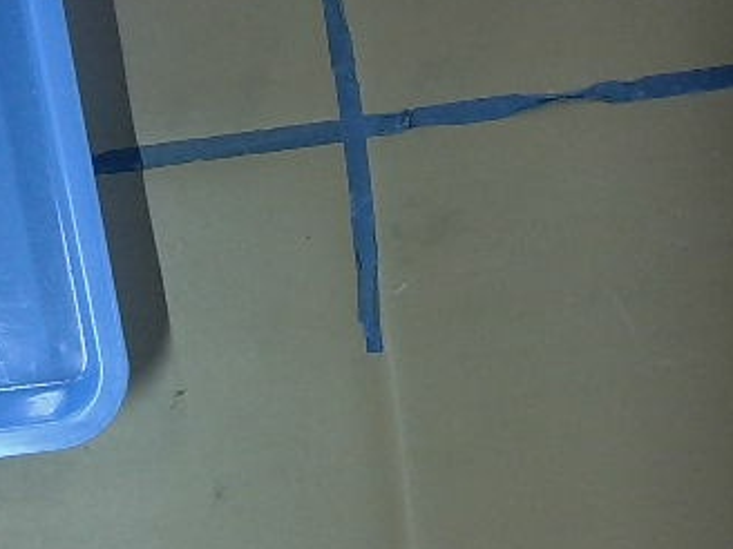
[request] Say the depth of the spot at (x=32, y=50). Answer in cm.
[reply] 44.7 centimeters
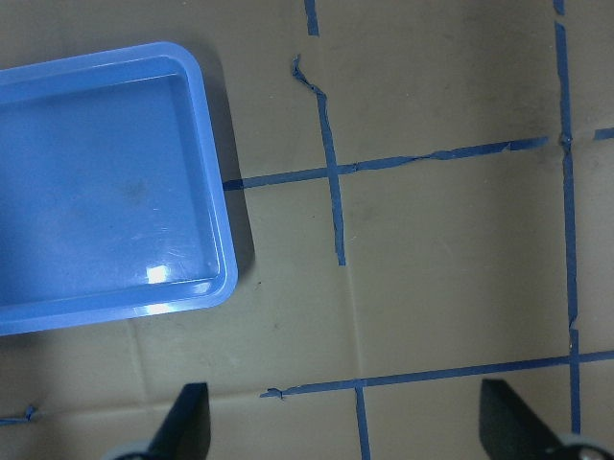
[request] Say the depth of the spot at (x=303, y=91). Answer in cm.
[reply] 45.2 centimeters
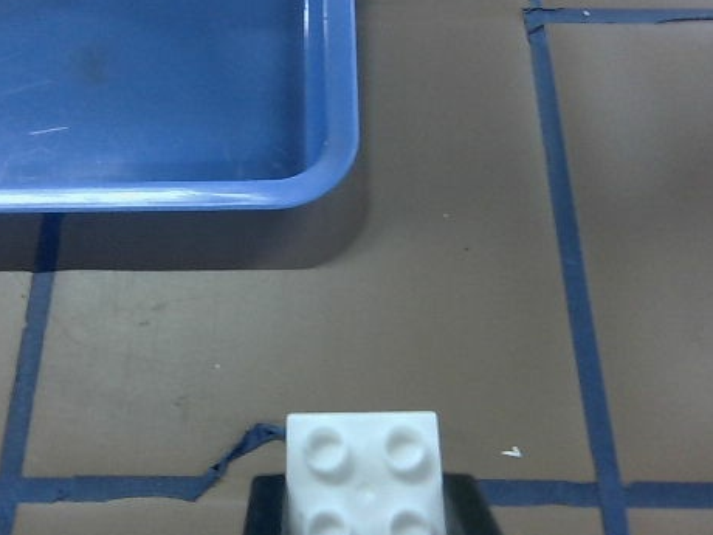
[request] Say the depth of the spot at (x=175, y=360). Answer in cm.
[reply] 30.6 centimeters
